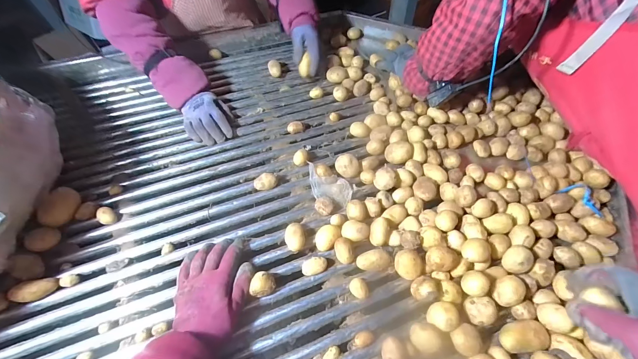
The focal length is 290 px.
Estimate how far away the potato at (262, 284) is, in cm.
44.9
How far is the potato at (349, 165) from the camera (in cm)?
57.8
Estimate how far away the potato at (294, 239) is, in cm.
50.1
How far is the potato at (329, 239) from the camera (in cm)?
49.9
